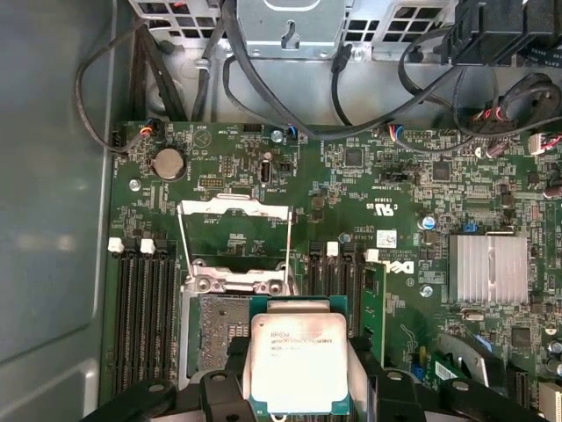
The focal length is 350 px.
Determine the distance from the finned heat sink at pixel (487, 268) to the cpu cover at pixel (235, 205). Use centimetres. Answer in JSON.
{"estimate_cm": 16.3}
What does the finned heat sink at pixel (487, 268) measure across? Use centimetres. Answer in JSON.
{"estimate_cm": 4.6}
